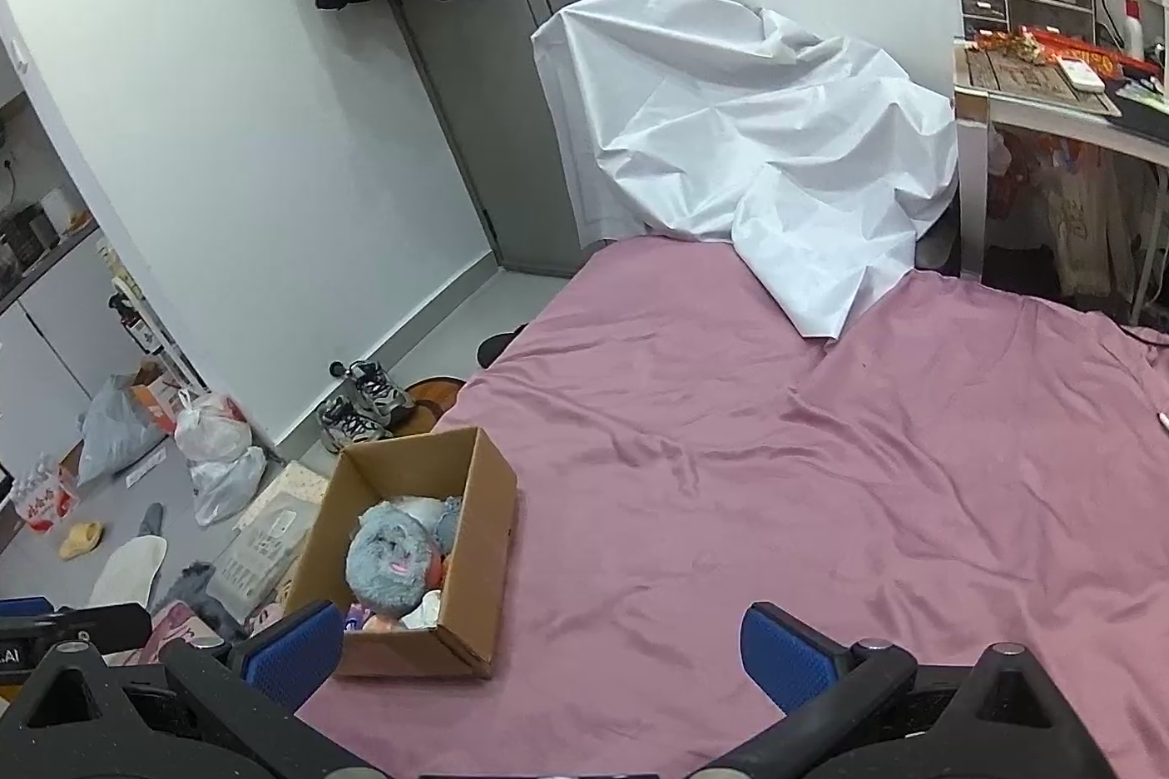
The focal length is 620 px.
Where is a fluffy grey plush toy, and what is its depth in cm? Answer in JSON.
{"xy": [390, 554], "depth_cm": 48.2}
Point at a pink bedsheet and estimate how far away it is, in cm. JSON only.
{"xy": [963, 475], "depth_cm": 41.6}
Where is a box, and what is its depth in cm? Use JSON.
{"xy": [487, 502], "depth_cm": 49.9}
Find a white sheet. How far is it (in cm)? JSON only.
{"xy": [705, 119], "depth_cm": 79.6}
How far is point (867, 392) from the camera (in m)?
0.514
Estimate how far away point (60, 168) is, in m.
1.805
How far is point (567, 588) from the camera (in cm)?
49.3
